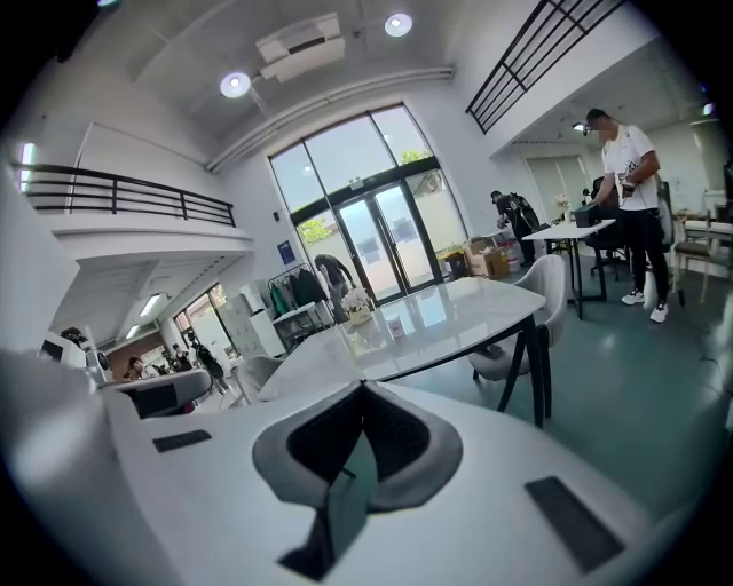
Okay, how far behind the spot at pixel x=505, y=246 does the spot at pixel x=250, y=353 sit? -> Approx. 0.90 m
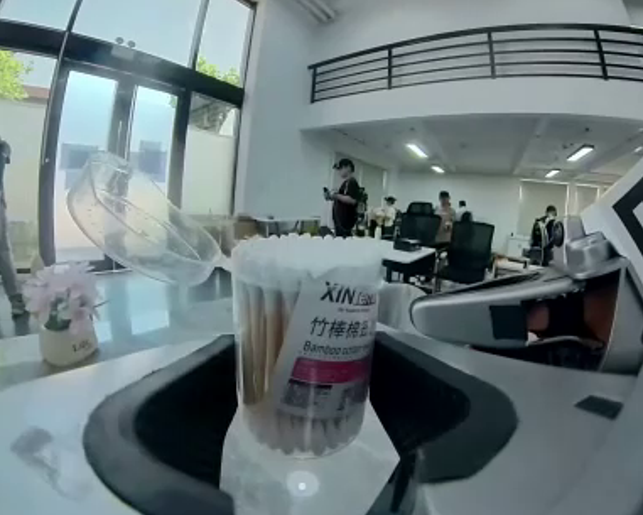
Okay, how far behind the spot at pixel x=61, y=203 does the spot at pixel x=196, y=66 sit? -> Approx. 0.78 m
